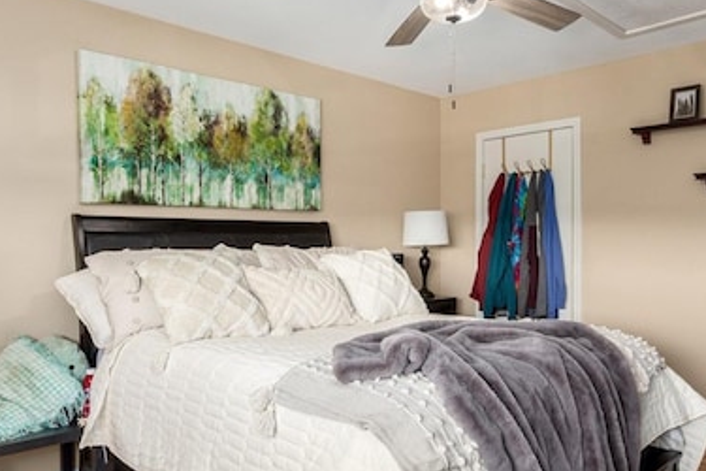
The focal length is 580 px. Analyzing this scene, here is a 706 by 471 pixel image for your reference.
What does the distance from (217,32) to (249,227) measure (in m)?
1.16

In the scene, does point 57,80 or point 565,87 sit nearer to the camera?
point 57,80

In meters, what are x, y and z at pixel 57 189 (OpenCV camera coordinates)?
(-1.45, -0.23, 2.93)

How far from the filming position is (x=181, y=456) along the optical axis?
6.87ft

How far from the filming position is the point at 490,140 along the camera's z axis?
15.1 ft

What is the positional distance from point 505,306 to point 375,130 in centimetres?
166

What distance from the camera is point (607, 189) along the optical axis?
3907 millimetres

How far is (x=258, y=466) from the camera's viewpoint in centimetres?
175

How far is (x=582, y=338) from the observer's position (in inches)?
81.1

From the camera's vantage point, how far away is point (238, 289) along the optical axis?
104 inches

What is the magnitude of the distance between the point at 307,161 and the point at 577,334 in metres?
2.33

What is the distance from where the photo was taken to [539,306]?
413cm

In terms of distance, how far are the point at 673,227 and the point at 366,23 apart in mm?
2299

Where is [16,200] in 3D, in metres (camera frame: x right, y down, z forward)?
(-1.58, -0.17, 2.80)

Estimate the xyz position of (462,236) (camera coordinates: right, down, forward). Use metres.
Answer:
(0.92, 0.01, 4.80)

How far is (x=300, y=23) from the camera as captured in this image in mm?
3272

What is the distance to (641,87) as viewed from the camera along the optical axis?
3.72 m

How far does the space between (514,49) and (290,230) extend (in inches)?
72.8

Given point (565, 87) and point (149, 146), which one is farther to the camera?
point (565, 87)

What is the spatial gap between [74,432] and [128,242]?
945mm

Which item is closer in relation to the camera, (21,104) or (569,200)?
(21,104)

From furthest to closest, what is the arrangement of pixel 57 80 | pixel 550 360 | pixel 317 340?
pixel 57 80
pixel 317 340
pixel 550 360

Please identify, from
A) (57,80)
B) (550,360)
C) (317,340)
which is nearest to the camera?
(550,360)
